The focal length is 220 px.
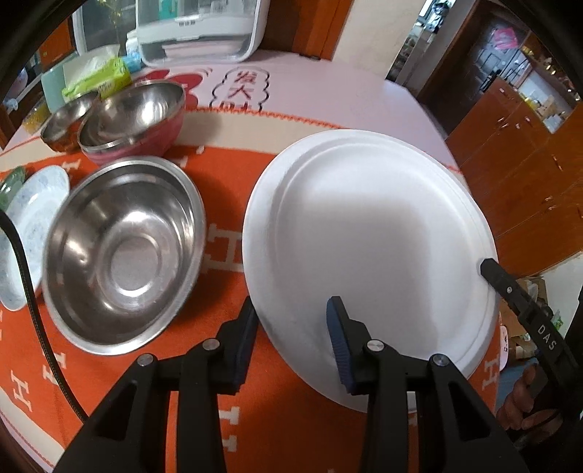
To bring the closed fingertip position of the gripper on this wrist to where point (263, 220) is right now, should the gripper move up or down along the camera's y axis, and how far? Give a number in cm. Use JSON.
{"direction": "up", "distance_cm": 5.0}

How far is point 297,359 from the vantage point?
0.106m

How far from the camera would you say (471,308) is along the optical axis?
13.9 cm

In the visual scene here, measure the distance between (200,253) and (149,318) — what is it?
0.241ft

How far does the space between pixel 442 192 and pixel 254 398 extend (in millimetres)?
245

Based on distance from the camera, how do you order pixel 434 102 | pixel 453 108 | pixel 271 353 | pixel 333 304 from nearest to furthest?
pixel 333 304
pixel 271 353
pixel 453 108
pixel 434 102

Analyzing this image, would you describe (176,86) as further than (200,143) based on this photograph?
No

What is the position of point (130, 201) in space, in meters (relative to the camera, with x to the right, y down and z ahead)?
(-0.139, -0.039, 0.156)

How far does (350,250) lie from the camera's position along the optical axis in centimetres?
15.3

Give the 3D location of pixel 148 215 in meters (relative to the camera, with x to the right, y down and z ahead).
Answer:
(-0.122, -0.027, 0.165)

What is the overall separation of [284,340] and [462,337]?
14.4 centimetres

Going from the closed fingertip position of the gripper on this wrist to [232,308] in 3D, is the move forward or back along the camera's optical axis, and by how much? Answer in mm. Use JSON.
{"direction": "forward", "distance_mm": 34}

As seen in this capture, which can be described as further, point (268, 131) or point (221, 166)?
point (268, 131)

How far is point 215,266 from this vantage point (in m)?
0.174

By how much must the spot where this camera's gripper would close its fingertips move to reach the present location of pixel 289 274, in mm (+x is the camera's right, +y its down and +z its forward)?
(0, -19, 0)

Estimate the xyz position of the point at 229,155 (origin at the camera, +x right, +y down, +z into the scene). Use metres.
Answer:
(-0.066, -0.098, 0.221)

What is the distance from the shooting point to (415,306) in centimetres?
14.3

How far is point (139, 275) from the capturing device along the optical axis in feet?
0.512

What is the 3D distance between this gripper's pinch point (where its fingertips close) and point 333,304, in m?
0.030

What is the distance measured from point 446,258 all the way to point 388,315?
8.1 centimetres

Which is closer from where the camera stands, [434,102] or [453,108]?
[453,108]

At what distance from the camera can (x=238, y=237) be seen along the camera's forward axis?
0.188 m

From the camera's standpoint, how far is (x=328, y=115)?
286 millimetres

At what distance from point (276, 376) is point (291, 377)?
0.012m

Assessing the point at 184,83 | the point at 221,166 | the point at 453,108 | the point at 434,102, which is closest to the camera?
the point at 221,166

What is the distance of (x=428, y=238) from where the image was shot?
16.8 cm

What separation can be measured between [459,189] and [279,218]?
0.184m
